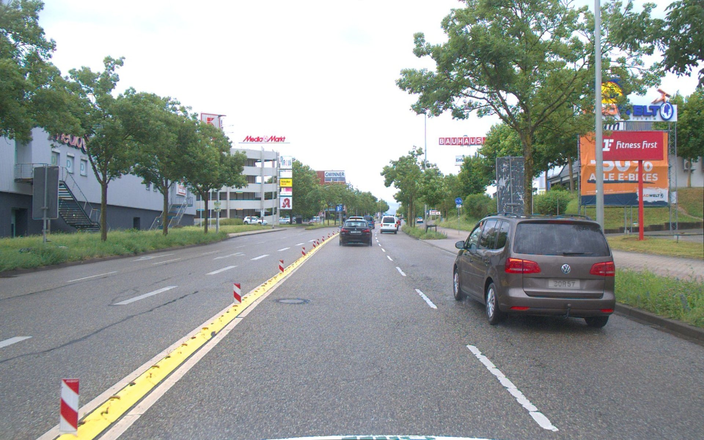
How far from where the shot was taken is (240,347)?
7.04 meters

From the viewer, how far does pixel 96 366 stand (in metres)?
6.15

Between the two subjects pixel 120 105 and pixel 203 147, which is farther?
pixel 203 147

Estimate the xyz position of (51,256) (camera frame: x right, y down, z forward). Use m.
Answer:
(-10.71, 1.33, 20.67)

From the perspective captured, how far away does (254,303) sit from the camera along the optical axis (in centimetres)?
1056

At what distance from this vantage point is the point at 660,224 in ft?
131

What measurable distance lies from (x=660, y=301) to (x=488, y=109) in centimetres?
1243

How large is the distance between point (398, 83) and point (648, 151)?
1366cm

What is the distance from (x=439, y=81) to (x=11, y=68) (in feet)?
41.5

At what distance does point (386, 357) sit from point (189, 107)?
33.8m

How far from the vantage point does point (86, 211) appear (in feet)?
166

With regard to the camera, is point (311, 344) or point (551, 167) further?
point (551, 167)

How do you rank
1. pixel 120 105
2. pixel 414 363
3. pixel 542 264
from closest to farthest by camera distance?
pixel 414 363 < pixel 542 264 < pixel 120 105

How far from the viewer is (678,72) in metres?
9.45

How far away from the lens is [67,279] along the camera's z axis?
645 inches

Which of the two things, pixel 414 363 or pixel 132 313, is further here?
pixel 132 313

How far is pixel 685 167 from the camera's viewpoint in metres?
48.3

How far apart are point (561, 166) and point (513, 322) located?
52251mm

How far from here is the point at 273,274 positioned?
54.4 feet

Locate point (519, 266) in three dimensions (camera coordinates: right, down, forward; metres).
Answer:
(2.14, 0.63, 7.87)

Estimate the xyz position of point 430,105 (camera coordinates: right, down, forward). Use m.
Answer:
(2.42, -3.53, 19.77)

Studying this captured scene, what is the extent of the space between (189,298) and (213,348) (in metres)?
5.09

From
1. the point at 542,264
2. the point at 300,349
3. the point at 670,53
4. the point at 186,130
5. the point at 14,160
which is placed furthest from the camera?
the point at 14,160
